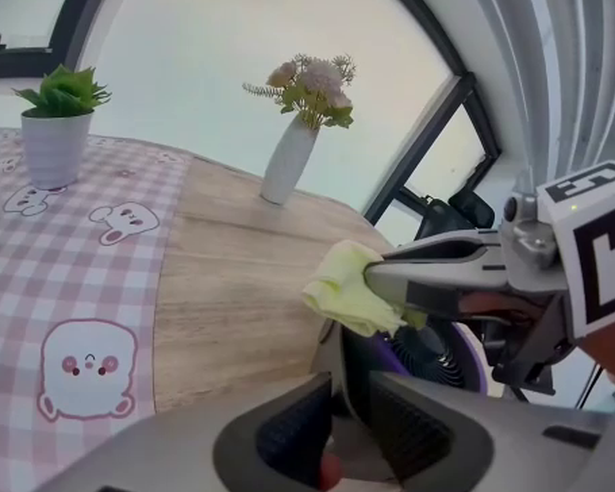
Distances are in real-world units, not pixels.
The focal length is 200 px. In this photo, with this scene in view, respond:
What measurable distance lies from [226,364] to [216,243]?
162 millimetres

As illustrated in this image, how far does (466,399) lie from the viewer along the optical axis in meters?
0.044

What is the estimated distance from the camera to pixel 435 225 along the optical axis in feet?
3.658

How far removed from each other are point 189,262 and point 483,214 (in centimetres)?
151.2

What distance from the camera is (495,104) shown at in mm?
875

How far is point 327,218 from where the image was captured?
0.552m

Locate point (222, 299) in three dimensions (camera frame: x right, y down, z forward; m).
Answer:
(-0.088, 0.052, 0.201)

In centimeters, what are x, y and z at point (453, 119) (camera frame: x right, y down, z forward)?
(91.8, -88.8, 105.3)

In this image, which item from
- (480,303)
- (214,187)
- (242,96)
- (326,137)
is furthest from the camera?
(326,137)

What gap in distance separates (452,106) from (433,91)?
0.479 feet

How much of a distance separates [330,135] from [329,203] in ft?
1.716

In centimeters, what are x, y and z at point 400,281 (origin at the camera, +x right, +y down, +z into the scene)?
(6.1, 2.3, 12.3)

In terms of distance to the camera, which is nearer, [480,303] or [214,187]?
[480,303]

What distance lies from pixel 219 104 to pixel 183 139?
209mm

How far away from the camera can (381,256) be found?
0.530 ft

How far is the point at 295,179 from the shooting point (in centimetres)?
44.5

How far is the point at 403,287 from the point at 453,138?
1620mm

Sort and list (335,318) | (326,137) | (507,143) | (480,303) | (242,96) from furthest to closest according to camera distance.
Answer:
1. (507,143)
2. (326,137)
3. (242,96)
4. (335,318)
5. (480,303)

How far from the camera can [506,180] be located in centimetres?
127.4

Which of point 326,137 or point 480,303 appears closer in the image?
point 480,303

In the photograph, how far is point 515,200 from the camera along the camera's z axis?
0.089m

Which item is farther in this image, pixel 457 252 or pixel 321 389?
pixel 457 252

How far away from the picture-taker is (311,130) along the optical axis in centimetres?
39.3
